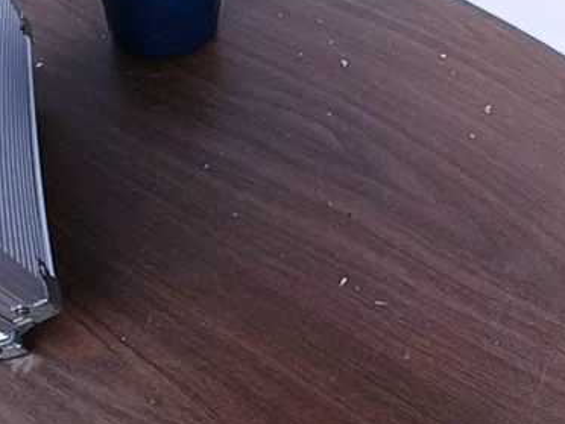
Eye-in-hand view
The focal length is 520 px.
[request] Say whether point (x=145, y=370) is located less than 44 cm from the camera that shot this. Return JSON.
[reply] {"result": true}
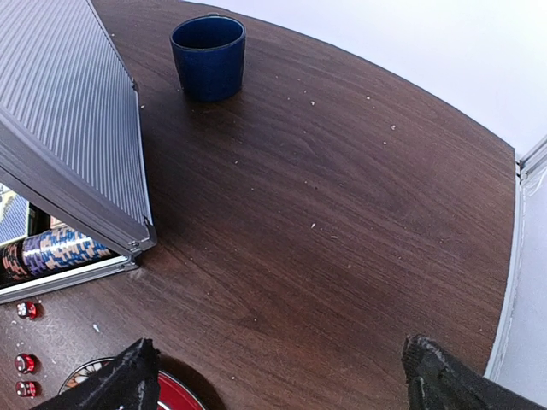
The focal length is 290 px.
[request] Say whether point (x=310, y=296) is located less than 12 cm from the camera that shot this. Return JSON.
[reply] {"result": false}
